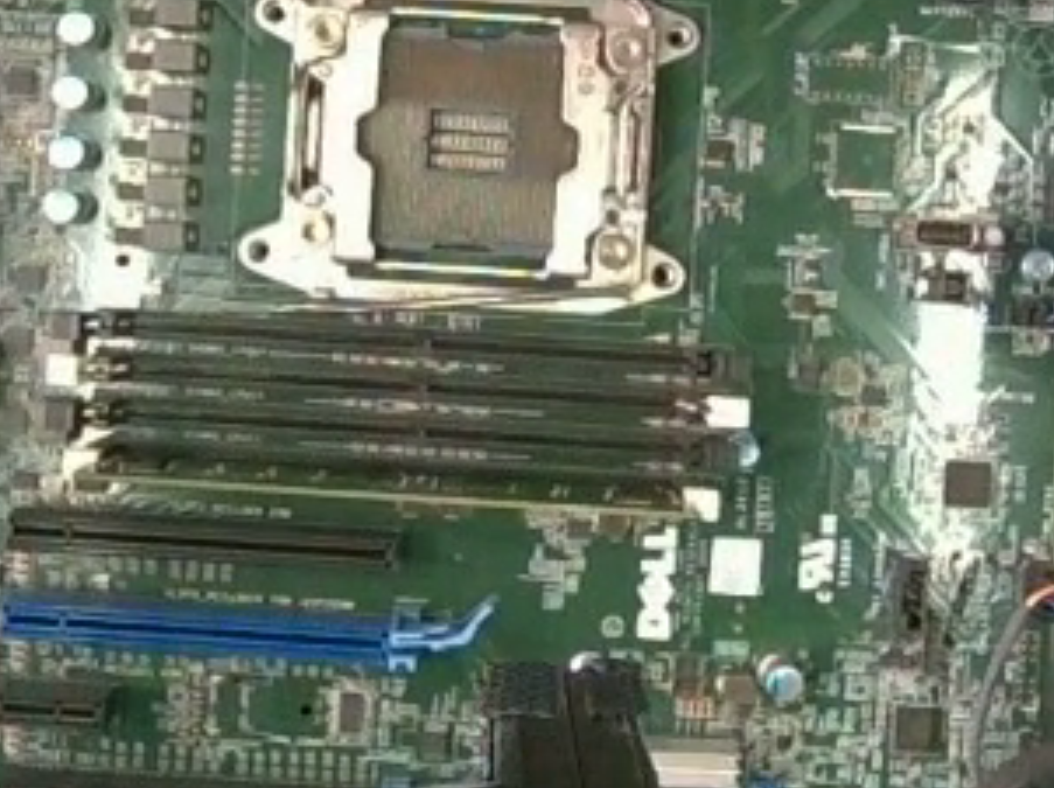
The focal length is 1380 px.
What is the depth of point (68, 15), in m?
0.317
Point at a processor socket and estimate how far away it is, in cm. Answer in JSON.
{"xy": [474, 117], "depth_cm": 32.0}
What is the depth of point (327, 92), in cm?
31.9
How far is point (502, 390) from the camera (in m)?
0.319
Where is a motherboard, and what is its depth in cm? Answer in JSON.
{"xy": [418, 257], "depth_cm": 32.0}
